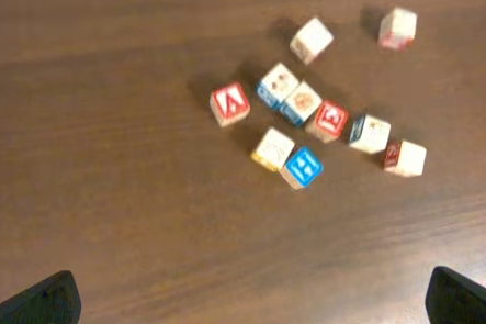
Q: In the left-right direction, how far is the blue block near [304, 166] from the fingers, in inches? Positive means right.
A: 2.0
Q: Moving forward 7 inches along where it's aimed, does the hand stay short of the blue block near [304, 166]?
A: yes
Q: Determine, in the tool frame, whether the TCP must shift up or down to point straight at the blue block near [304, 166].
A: down
